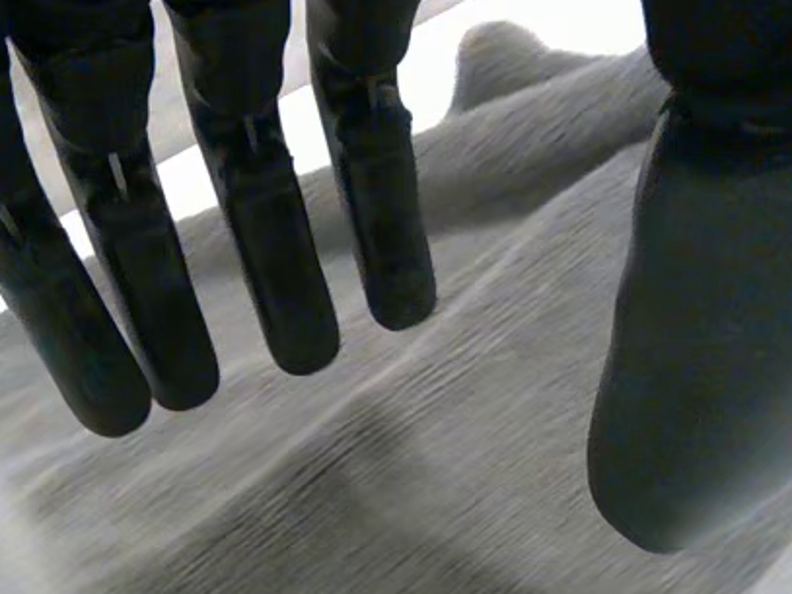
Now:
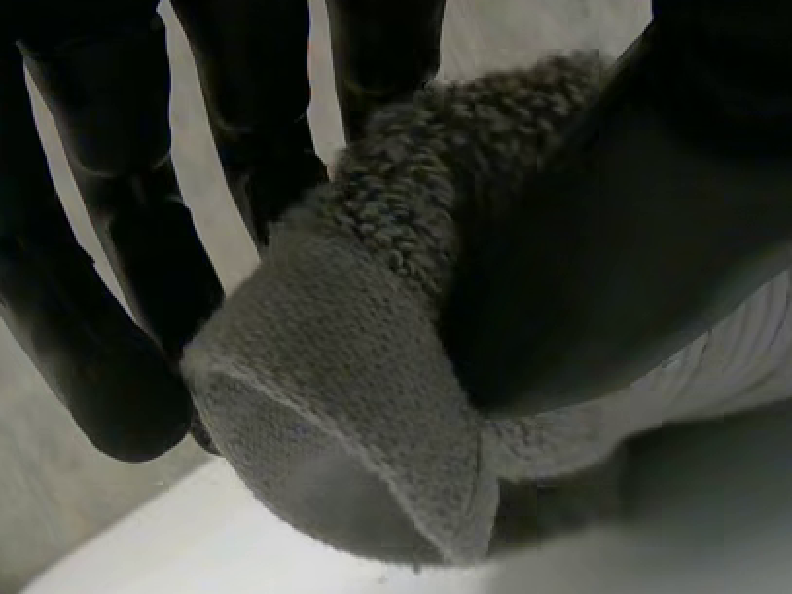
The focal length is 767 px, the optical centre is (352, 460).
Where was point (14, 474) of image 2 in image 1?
out of view
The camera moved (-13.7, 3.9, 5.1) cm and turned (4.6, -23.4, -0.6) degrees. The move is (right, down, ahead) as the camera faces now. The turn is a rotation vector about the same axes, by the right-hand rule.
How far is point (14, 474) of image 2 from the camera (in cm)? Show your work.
Match in image 1: out of view, so can't triangulate
Depth by eye ≈ 61.7 cm
